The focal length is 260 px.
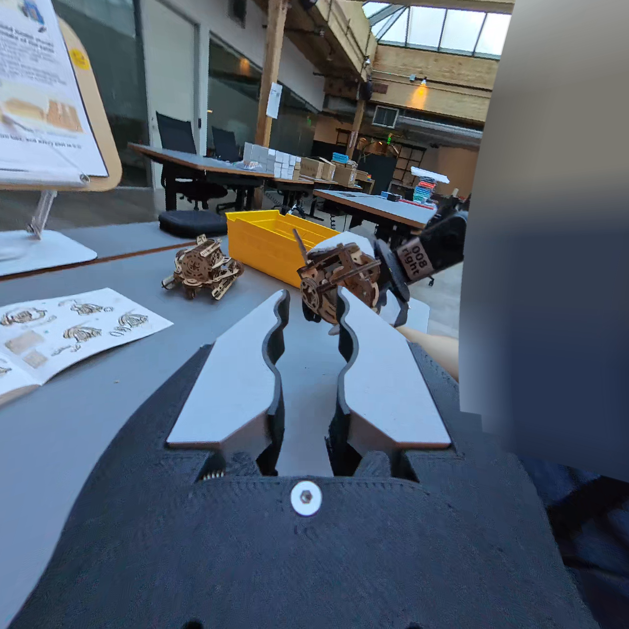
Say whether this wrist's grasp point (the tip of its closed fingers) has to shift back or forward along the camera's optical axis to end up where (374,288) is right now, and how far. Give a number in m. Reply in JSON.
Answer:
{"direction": "forward", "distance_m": 0.020}

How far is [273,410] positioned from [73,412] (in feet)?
0.917

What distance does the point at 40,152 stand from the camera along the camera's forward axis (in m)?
0.371

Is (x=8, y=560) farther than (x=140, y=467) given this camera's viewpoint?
Yes

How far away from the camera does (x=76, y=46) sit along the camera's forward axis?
1.324 ft

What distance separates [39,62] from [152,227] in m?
0.352

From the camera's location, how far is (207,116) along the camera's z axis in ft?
15.941

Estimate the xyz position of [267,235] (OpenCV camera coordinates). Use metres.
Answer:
(-0.100, -0.166, 0.555)

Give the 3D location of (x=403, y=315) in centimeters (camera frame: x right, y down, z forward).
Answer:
(8.6, 0.1, 25.5)

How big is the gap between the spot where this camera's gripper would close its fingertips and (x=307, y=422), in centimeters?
19.7

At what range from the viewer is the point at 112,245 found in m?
0.552

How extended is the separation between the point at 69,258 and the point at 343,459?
1.819 ft

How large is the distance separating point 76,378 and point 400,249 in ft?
1.218

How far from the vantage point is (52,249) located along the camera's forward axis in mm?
470

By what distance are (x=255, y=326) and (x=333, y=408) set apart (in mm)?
249

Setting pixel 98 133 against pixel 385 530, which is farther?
pixel 98 133

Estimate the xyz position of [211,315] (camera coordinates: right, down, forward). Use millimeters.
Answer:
(-164, 2, 422)

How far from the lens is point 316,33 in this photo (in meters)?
4.995

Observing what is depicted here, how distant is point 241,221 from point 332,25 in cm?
678.1

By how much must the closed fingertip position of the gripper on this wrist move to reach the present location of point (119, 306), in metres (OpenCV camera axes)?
(-0.284, 0.003, 0.232)

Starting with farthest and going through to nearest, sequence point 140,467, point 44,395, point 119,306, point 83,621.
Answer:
1. point 119,306
2. point 44,395
3. point 140,467
4. point 83,621

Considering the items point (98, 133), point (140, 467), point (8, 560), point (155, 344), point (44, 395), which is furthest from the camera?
point (98, 133)

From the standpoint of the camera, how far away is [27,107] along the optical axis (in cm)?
35.9

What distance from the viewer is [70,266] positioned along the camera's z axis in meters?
0.450

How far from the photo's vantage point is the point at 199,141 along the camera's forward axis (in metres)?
4.806

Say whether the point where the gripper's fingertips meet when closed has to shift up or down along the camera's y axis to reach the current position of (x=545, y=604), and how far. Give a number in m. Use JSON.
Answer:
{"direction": "down", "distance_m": 0.058}

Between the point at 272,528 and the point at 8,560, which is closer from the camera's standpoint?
the point at 272,528
